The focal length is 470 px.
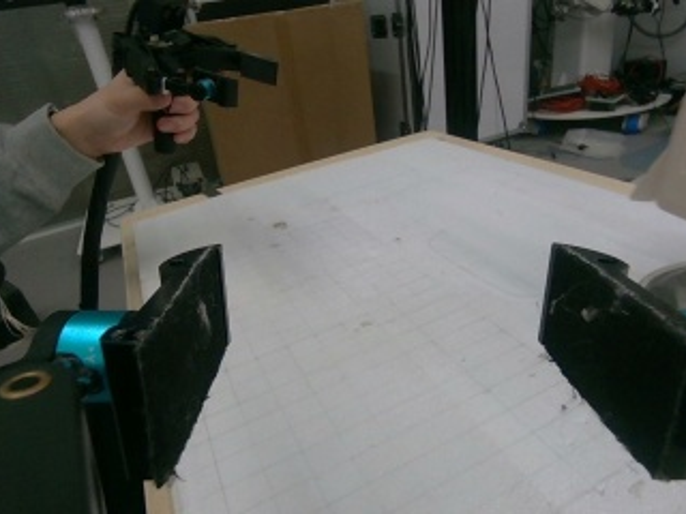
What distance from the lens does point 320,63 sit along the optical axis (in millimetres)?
1943

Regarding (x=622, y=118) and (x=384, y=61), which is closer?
(x=384, y=61)

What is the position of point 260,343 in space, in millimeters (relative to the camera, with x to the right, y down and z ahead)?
(-66, 69, 370)

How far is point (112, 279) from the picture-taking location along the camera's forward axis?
1875 mm

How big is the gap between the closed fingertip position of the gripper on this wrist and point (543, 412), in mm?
212

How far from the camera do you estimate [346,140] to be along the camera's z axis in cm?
212.1

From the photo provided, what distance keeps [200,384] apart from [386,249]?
1.306 feet

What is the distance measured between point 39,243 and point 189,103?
2.43 meters

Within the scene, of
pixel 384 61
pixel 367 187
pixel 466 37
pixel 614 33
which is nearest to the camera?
pixel 367 187

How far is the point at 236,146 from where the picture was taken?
197.6 cm

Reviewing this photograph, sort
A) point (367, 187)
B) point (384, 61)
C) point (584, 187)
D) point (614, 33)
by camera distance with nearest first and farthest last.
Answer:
point (584, 187) < point (367, 187) < point (384, 61) < point (614, 33)

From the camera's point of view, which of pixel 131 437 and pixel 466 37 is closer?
pixel 131 437

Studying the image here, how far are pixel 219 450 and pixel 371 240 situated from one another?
0.911ft

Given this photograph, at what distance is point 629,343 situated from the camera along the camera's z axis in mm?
75

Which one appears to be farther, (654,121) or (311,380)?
(654,121)

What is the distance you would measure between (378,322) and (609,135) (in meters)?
2.66

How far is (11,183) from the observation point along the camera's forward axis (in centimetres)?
42.4

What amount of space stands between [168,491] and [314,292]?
0.20 m

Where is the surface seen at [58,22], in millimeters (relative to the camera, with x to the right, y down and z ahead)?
(-1408, -1163, 2268)

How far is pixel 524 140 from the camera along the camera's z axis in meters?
2.71

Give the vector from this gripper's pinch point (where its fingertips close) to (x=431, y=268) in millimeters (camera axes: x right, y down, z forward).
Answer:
(74, 5, 320)

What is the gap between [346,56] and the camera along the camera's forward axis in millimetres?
1974

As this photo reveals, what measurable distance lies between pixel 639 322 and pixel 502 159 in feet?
2.10

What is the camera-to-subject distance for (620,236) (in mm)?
432

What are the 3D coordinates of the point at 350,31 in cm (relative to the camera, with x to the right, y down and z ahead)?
(3.0, -94.7, 194.2)

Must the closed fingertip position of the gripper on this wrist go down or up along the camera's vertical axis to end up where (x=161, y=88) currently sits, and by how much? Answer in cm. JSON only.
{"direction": "up", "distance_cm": 14.3}

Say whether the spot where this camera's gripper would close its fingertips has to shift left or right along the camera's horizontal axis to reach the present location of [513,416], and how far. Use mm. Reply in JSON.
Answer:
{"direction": "right", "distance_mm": 92}
